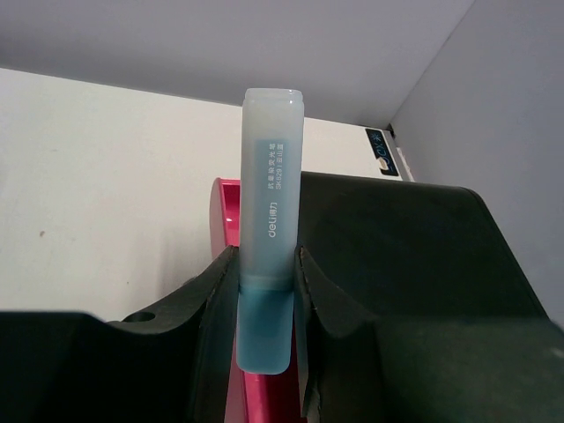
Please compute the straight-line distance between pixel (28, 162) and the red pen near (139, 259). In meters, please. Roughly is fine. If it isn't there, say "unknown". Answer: unknown
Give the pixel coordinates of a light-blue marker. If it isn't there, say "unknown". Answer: (272, 203)
